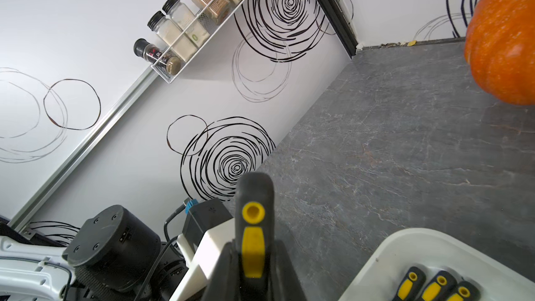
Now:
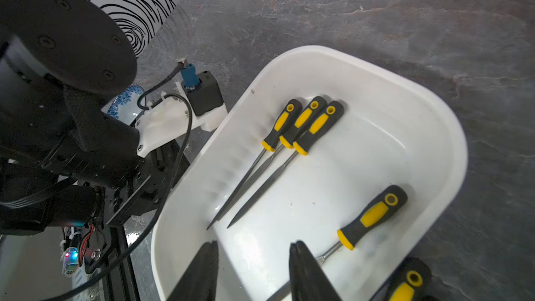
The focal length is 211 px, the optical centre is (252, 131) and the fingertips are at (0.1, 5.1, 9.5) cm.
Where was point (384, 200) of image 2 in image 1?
out of view
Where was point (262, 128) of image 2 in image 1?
[384, 292]
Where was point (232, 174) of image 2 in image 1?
out of view
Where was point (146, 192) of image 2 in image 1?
out of view
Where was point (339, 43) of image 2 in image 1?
[451, 212]
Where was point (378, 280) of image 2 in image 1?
out of view
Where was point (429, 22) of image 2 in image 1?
out of view
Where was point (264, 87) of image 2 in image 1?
[386, 256]
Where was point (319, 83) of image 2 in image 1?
[443, 258]
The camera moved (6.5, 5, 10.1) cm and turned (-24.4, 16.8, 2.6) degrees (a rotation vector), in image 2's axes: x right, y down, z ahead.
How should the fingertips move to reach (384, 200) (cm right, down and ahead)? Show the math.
Same point in image 1: out of view, so can't triangulate
Depth by eye: about 16.4 cm
Right of the camera: about 10.2 cm
Down from the camera: about 5.1 cm
Offset = (right, down, depth) - fingertips = (10.2, 5.1, 16.4) - (0.1, 5.1, 9.5) = (10.1, 0.0, 6.9) cm
Between the fingers? no
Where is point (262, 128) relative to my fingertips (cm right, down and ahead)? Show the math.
Same point in image 1: (384, 292)
Lens distortion: small, but non-square pixels can throw off triangulation
Depth by eye: about 23.6 cm
Right of the camera = (x - centre x) * depth / focal length = (262 - 252) * 23.6 / 211 = 1.1 cm
Down from the camera = (y - centre y) * depth / focal length = (128 - 131) * 23.6 / 211 = -0.3 cm
Offset = (right, down, depth) - fingertips = (1.1, -0.3, 23.6) - (0.1, 5.1, 9.5) = (1.0, -5.4, 14.1) cm
Between the fingers? no
